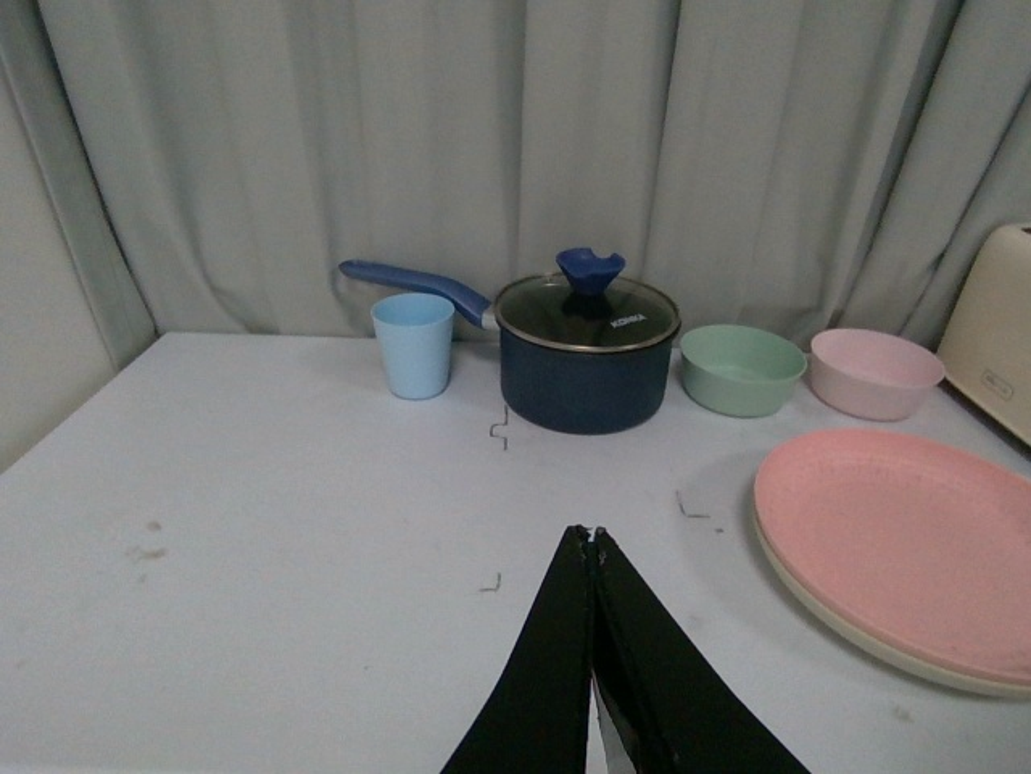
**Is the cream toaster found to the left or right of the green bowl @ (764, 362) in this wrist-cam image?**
right

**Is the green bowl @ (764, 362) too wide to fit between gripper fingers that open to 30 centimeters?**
nope

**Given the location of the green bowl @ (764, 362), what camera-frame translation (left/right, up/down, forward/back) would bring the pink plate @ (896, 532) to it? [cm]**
left 2.2 centimeters, up 13.4 centimeters and forward 19.4 centimeters

